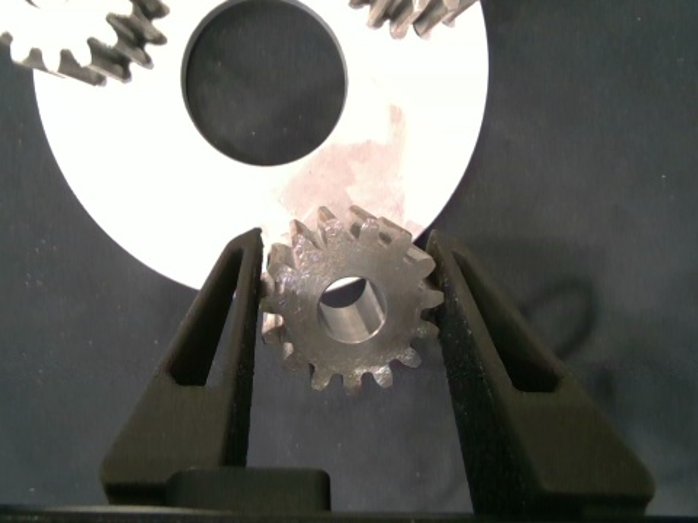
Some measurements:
Give the 3D distance separating the spot at pixel column 572, row 31 and the spot at pixel column 570, row 330.
(A) 52 mm
(B) 105 mm
(C) 13 mm
(D) 26 mm
Answer:
(B)
How far back is the spot at pixel column 117, row 366 relative to the spot at pixel column 535, row 427, as seen by the camera?
(A) 88 mm
(B) 174 mm
Answer:
(A)
What's nearer the camera in this picture, the spot at pixel column 572, row 31 or the spot at pixel column 570, row 330?
(A) the spot at pixel column 572, row 31
(B) the spot at pixel column 570, row 330
Answer:
(A)
Tell me if the spot at pixel column 278, row 297 is farther away than the spot at pixel column 540, row 208.
(A) No
(B) Yes
Answer:
(A)
what depth is the spot at pixel column 22, row 124 at
(A) 278 mm
(B) 139 mm
Answer:
(B)
What's the spatial distance between the spot at pixel column 540, row 208 and the spot at pixel column 117, row 366?
(A) 256 mm
(B) 160 mm
(C) 408 mm
Answer:
(B)
how far away is the spot at pixel column 535, row 427 from the spot at pixel column 22, row 124
(A) 353 mm
(B) 162 mm
Answer:
(B)
